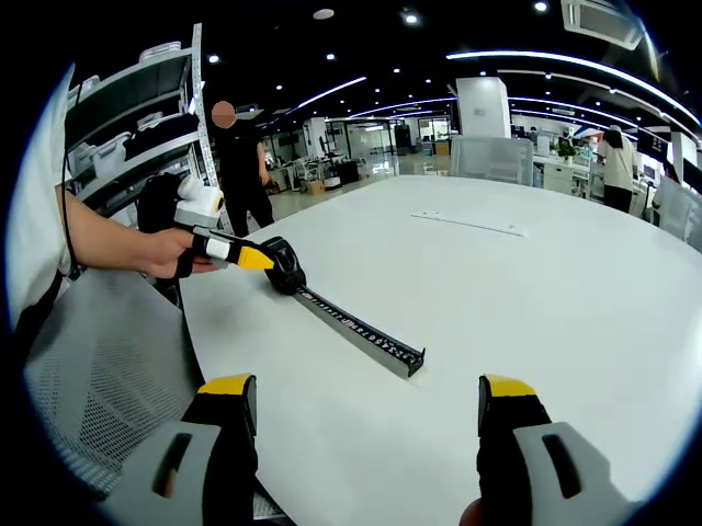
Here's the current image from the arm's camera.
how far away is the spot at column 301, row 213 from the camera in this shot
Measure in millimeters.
About 805mm.
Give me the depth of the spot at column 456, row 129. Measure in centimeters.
I'd estimate 484.2cm.
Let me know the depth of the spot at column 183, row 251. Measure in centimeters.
26.3cm from the camera.
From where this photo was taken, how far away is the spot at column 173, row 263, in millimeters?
It's 259mm away.
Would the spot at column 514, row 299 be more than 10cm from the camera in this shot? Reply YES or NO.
YES
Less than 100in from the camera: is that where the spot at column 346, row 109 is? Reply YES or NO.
NO
